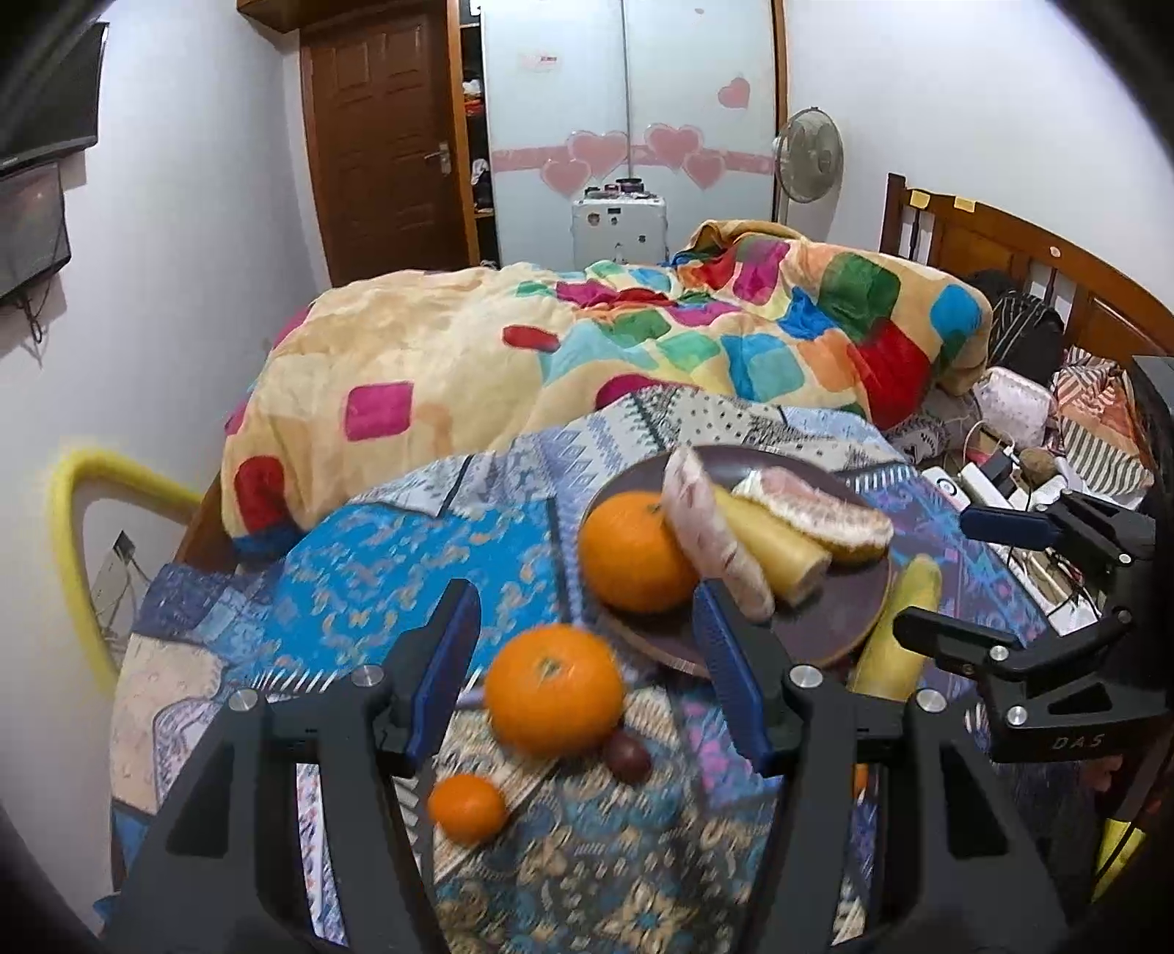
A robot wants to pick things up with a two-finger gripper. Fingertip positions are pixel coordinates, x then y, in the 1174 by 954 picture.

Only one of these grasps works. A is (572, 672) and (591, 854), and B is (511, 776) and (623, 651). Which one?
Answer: B

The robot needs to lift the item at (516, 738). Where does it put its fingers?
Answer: [[473, 688], [649, 716]]

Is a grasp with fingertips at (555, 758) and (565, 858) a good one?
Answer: No

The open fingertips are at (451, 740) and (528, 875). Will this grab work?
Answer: Yes

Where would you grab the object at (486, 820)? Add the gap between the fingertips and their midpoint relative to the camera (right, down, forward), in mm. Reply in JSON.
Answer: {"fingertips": [[444, 857], [503, 763]], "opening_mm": 55, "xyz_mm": [-50, 146, 151]}

